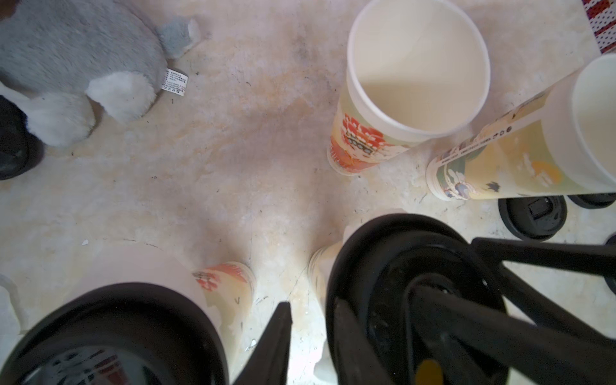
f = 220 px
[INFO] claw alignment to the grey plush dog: left: 0.209 m, then up: 0.106 m
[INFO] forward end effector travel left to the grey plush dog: 0.165 m
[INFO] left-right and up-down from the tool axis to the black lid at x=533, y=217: right: 0.298 m, then down: 0.073 m
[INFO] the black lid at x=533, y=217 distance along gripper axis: 0.181 m
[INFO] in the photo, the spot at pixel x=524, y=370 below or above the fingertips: below
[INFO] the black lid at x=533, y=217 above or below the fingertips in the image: above
